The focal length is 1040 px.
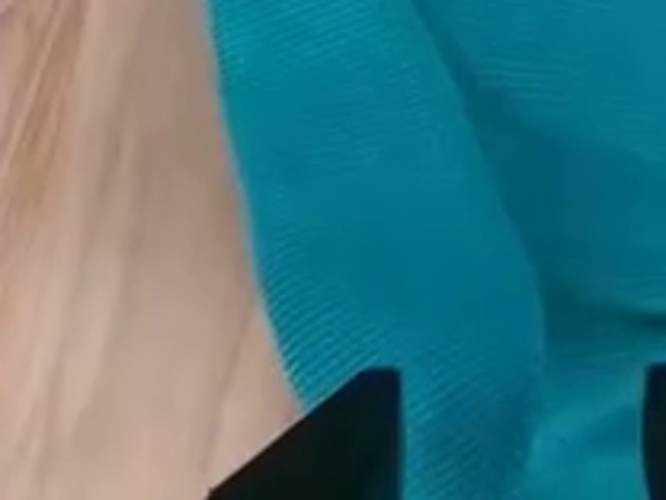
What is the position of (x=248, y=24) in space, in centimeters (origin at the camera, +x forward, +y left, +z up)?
(14.3, 1.1, 3.1)

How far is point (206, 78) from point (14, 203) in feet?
0.110

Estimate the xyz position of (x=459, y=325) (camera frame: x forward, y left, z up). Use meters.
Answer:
(0.148, -0.018, -0.011)

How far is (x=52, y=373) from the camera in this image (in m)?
0.162

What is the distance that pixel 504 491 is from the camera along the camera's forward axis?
14.6cm

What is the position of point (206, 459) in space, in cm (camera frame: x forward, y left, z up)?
(16.6, 1.9, -3.3)

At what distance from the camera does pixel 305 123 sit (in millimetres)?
146

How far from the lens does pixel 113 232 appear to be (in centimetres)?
15.6

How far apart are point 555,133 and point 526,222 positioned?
1.4 centimetres

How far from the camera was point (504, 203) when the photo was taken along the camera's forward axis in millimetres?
149

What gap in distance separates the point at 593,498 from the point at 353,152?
6.6 cm

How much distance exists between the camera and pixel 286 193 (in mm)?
149

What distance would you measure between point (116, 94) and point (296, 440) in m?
0.080

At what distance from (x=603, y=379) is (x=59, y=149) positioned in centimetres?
8.7

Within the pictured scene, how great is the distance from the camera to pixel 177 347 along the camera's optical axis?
16.1cm

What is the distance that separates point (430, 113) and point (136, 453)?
0.231ft

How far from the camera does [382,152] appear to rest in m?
0.146

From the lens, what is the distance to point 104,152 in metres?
0.153
